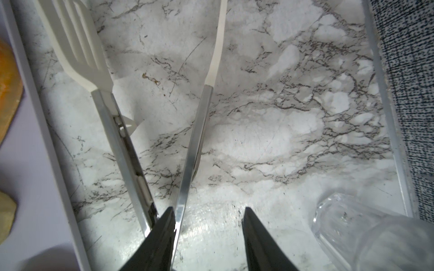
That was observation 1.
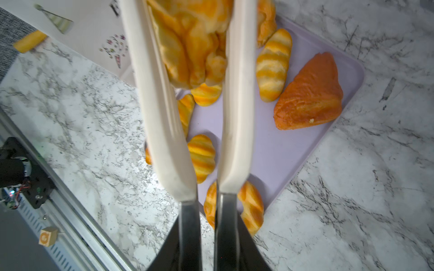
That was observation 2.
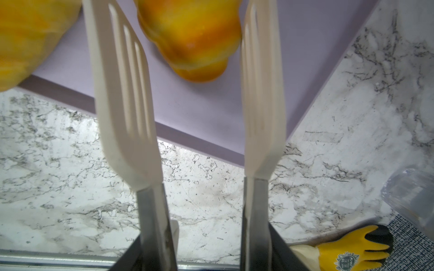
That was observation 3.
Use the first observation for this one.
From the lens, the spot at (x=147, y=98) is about 153 millimeters away.
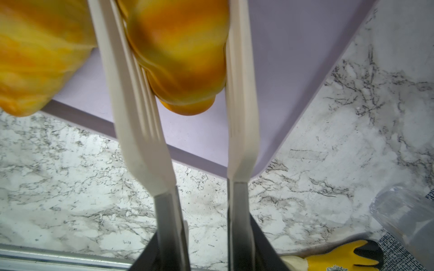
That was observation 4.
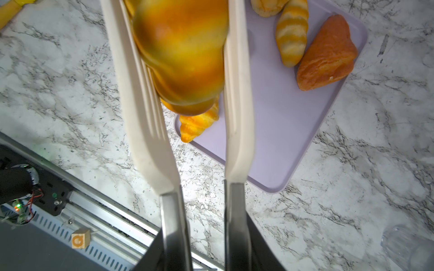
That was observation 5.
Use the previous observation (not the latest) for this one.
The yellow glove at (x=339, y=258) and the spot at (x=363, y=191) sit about 123 millimeters from each other.
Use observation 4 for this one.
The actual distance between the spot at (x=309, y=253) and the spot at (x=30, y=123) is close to 444 millimeters.
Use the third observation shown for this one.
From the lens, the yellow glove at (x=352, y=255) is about 259 millimeters away.
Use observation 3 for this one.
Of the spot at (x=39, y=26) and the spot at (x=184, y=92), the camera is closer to the spot at (x=39, y=26).
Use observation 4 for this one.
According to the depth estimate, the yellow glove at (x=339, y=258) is 269 millimeters from the camera.
